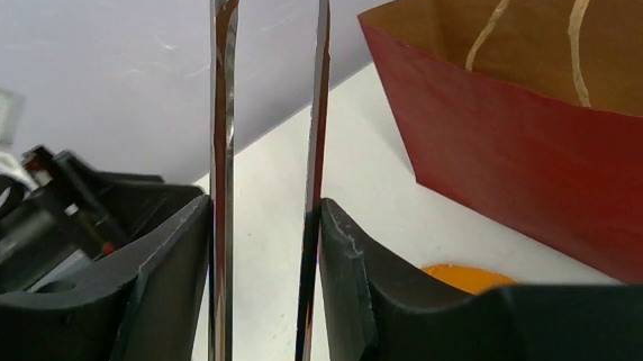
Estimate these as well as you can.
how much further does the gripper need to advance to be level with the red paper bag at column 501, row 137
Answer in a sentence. Depth-wise, along the approach, the red paper bag at column 501, row 137 lies in front of the fingers by 6 inches.
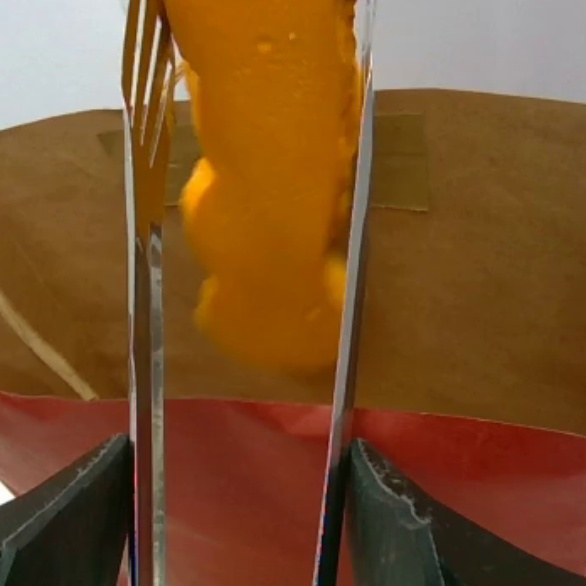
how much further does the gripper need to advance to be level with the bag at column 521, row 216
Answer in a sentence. Depth-wise, along the approach, the bag at column 521, row 216 lies in front of the fingers by 4 inches.
